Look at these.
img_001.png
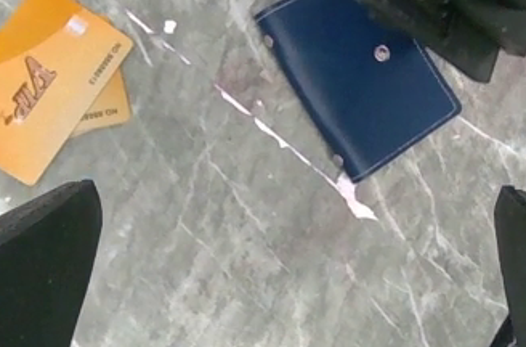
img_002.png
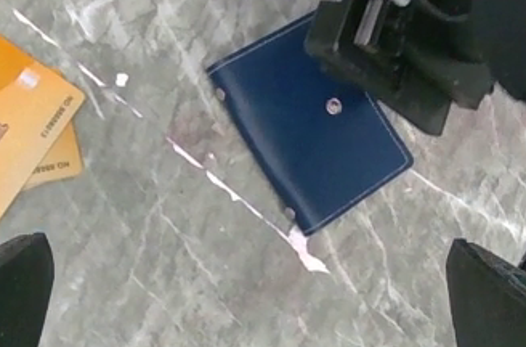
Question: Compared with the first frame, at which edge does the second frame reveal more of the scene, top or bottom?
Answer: top

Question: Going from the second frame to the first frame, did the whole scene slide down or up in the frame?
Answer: up

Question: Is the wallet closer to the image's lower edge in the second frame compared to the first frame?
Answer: yes

